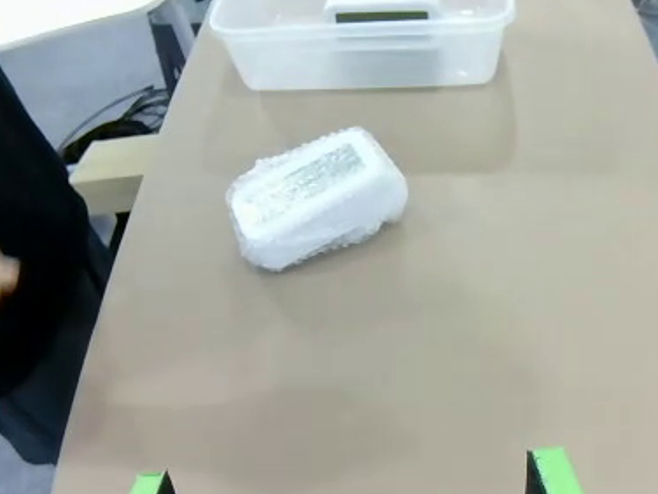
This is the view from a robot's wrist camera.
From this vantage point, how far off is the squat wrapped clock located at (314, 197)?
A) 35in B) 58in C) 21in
C
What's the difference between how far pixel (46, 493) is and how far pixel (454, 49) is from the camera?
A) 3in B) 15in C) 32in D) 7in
C
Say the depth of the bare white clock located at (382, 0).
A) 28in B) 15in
A
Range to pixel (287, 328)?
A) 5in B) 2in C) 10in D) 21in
D
